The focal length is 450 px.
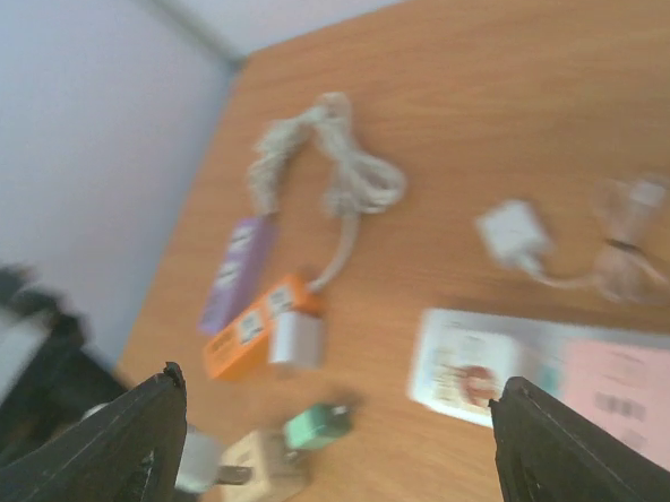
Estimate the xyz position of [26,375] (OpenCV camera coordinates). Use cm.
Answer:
(-12.2, 5.0, 17.6)

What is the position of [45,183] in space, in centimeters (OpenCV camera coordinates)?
(-44.3, -10.3, 67.5)

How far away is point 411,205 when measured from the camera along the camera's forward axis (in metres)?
0.469

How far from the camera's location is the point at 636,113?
1.177 ft

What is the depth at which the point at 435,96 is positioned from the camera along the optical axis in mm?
505

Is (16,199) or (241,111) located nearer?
(16,199)

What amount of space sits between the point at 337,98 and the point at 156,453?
0.584m

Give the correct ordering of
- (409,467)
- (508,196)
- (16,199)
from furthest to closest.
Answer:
1. (16,199)
2. (508,196)
3. (409,467)

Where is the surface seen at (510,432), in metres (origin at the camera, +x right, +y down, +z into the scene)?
(0.035, 0.036, 0.089)

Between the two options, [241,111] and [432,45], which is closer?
[432,45]

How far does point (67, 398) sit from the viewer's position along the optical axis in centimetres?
18.0

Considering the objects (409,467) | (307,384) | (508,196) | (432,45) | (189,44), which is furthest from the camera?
(189,44)

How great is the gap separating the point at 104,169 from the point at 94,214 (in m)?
0.077

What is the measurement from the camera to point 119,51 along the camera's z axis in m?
0.729

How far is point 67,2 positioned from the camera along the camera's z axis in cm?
66.5

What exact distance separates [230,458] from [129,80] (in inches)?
25.05

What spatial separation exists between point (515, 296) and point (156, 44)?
733mm

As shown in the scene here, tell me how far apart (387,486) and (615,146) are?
13.42 inches

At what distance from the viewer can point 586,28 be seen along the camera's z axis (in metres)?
0.415

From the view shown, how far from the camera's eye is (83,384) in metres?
0.186

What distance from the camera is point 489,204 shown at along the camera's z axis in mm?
413

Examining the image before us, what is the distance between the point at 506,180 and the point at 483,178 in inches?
0.90

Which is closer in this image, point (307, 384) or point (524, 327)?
point (524, 327)
